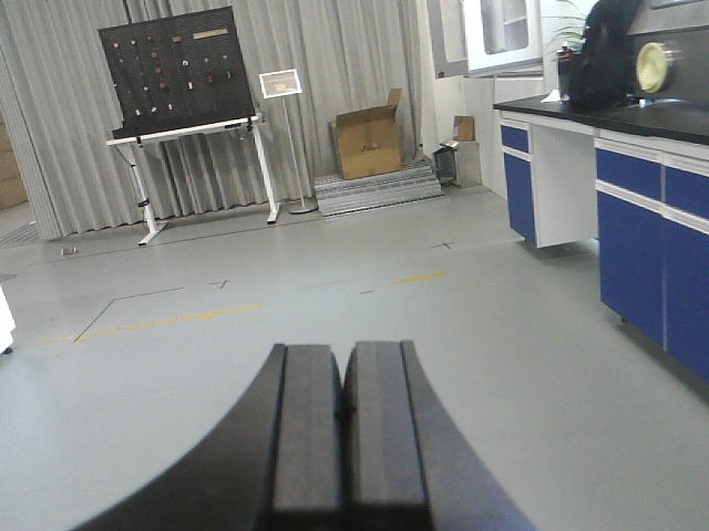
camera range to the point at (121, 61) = 396 centimetres.
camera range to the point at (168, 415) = 187 centimetres.
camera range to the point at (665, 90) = 169 centimetres.
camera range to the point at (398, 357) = 11 centimetres.
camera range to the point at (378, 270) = 291 centimetres.
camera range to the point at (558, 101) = 236 centimetres.
